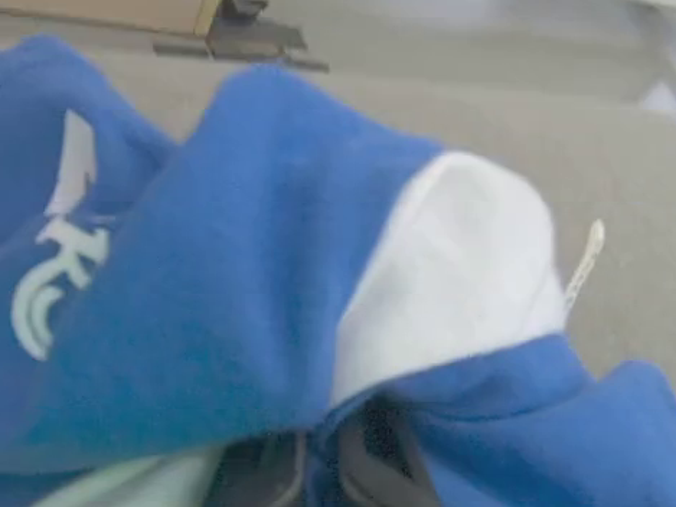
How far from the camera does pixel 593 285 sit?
36.6 centimetres

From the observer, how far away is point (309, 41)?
106.1 cm

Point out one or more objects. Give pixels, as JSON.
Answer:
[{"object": "garment", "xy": [239, 308]}]

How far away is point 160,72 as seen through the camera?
337 mm

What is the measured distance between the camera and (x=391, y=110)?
391 millimetres

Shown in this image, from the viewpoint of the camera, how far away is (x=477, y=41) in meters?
1.286

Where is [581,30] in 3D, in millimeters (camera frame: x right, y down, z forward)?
(482, -442, 1481)

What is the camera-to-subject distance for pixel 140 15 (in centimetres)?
85.0

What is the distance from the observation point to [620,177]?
0.460m

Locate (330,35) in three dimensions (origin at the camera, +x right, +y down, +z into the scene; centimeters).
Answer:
(-1.3, -32.8, 109.9)

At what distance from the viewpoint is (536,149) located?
1.410 feet
